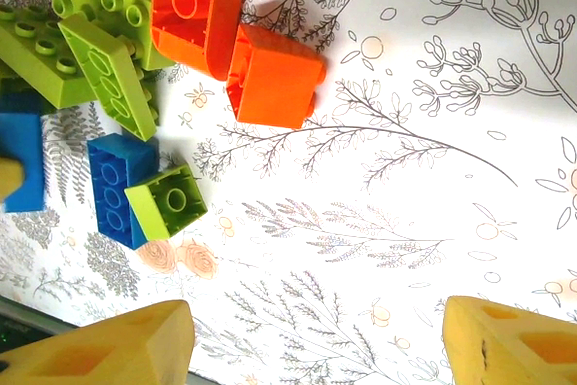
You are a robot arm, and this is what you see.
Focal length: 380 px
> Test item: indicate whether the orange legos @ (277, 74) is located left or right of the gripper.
Left.
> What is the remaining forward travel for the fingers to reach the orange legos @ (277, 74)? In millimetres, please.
Around 79 mm.
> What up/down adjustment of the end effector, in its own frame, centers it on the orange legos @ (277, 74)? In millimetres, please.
Up: 43 mm.
